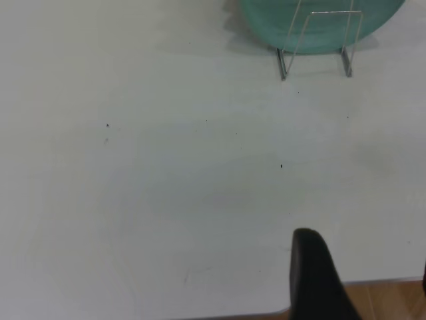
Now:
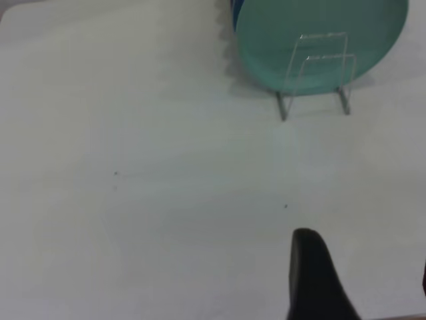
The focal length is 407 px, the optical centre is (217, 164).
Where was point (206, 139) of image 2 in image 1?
[202, 95]
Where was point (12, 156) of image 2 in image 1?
out of view
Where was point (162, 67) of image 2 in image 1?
[159, 17]
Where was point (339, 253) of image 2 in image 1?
[331, 216]
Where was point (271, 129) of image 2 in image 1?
[270, 88]
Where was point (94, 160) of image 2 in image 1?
[84, 111]
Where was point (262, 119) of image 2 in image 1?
[261, 77]
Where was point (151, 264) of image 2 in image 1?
[140, 218]
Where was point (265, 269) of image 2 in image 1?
[256, 229]
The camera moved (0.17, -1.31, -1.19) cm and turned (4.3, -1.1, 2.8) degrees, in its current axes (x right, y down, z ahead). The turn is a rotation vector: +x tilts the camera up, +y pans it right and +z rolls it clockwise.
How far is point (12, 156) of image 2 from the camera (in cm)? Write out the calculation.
Match in image 1: out of view, so can't triangulate
Depth by eye ≈ 49.7 cm
